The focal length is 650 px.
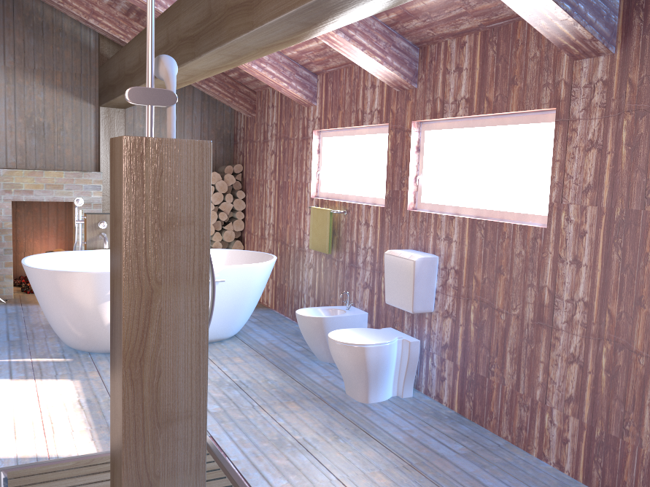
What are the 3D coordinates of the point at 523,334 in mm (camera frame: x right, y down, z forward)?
(1027, 474, 3337)

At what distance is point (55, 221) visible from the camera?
26.0 feet

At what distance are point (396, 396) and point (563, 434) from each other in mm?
1212

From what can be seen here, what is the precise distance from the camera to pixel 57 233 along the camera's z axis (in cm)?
795

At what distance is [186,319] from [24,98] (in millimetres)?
5574

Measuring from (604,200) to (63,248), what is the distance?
6808 millimetres

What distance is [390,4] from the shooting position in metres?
2.22

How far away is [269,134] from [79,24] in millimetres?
2301

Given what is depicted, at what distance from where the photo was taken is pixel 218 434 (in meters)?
3.41

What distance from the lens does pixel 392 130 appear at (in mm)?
4451

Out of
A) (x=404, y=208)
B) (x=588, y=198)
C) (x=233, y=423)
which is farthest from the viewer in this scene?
(x=404, y=208)

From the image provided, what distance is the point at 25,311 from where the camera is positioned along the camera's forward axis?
6.01 meters

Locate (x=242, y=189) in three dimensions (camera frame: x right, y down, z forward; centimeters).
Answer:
(-93, -61, 735)

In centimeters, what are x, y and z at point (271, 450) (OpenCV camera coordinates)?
(-27, 104, 323)

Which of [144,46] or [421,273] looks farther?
[144,46]

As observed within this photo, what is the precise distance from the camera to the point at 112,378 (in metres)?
2.07

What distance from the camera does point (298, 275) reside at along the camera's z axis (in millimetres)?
5964

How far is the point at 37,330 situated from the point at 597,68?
4.61 m

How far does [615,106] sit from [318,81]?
10.2 feet

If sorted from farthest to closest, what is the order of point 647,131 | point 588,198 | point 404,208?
point 404,208 > point 588,198 > point 647,131

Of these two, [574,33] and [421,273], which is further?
[421,273]

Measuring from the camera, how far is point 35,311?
6022 millimetres

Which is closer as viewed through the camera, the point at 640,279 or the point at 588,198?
the point at 640,279
